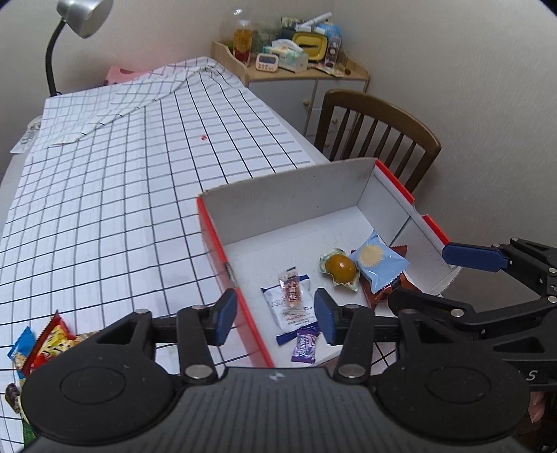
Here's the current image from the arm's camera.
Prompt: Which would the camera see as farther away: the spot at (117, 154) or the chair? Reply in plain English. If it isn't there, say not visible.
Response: Ranking the spot at (117, 154) and the chair by depth, the farther comes out as the chair.

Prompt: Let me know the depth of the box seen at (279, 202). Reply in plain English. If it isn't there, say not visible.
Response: The box seen at (279, 202) appears at a camera distance of 36.0 centimetres.

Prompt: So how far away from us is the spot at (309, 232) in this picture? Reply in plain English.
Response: The camera is separated from the spot at (309, 232) by 41.1 centimetres.

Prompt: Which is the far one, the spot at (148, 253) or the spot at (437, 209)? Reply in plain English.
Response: Of the spot at (148, 253) and the spot at (437, 209), the more distant from the viewpoint is the spot at (437, 209).

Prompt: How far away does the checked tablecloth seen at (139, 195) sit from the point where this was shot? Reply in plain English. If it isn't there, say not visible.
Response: The camera is separated from the checked tablecloth seen at (139, 195) by 41.4 centimetres.

